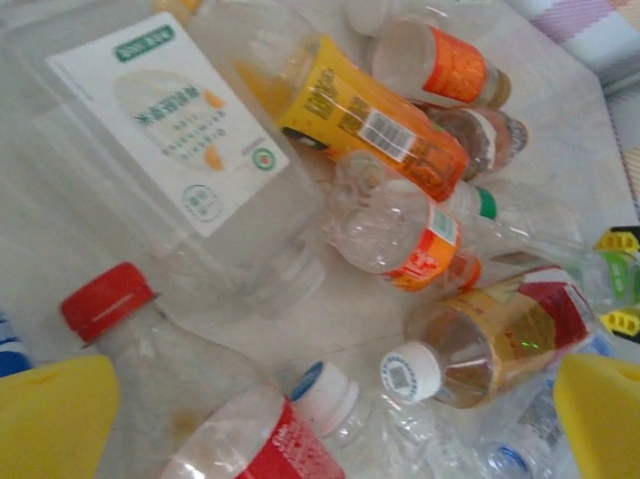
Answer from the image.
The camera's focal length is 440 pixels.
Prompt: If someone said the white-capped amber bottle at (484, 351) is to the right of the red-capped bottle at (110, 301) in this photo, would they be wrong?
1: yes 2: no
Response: 2

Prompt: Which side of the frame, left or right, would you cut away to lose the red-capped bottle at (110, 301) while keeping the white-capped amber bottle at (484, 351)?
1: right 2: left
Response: 2

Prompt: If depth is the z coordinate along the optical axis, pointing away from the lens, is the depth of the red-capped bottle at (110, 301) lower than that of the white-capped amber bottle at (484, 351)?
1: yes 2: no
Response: 1

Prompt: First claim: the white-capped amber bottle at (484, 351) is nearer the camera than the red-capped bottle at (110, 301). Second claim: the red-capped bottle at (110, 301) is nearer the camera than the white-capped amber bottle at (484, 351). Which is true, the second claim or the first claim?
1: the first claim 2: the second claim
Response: 2

